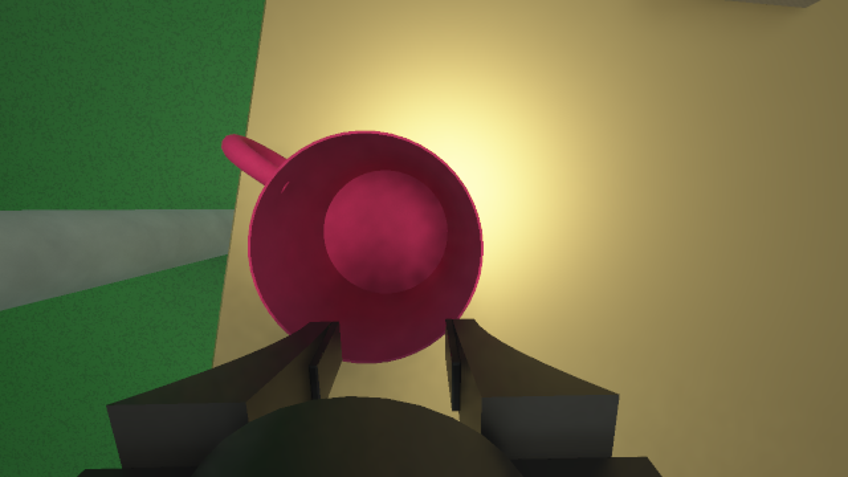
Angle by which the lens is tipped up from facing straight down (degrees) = 5
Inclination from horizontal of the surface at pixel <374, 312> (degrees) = 87
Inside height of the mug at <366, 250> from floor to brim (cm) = 9.5
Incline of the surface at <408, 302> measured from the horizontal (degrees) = 87
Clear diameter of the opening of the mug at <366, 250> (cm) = 8.8
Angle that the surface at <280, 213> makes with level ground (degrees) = 88
